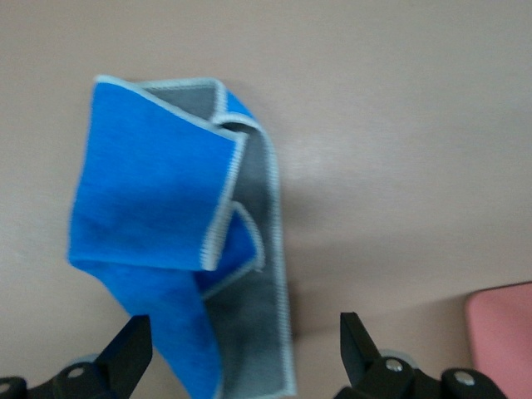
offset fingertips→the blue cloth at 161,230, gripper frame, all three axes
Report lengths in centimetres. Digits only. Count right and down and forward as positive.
[-4.7, -4.2, +1.7]
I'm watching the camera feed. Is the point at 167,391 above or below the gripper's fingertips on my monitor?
below
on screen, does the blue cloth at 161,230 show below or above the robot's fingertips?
above
